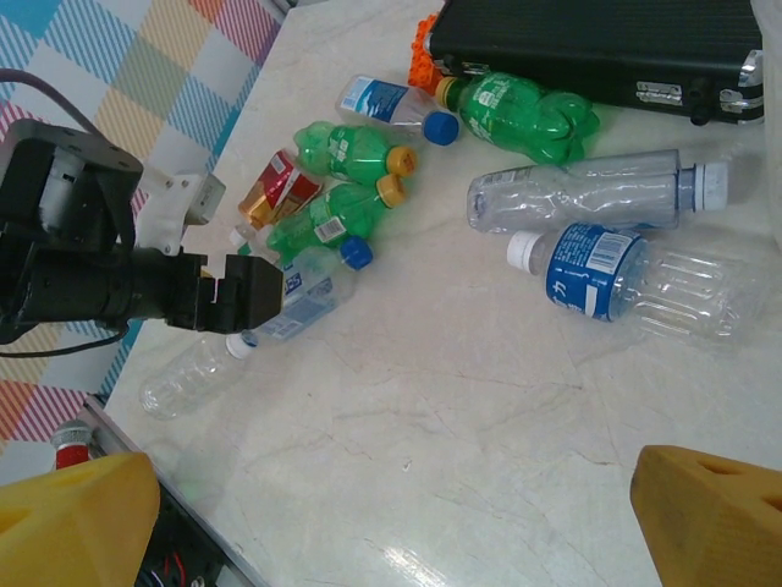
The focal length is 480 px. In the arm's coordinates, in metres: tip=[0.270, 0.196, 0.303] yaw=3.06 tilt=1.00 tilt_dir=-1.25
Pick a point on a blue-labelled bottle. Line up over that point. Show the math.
Blue-labelled bottle: pixel (611, 275)
Where the gripper would land: (618, 499)
Offset right in the image ≈ 0.029 m
Offset up in the image ≈ 0.131 m
Image right, in the arm's axes = (cos(yaw), sin(yaw)) = (cos(3.06), sin(3.06)) = (-0.997, 0.082)
Image up, in the arm's axes = (-sin(yaw), cos(yaw)) = (-0.082, -0.997)
Move = offset right × image right + offset up × image up = 0.029 × (-0.997, 0.082) + 0.131 × (-0.082, -0.997) = (-0.040, -0.128) m
Target = tip + move = (0.270, 0.196) + (-0.040, -0.128) = (0.230, 0.068) m
Distance to move = √((-0.040)² + (-0.128)²) = 0.134 m
Already lined up (within 0.02 m)? 0.134 ≥ 0.02, so no
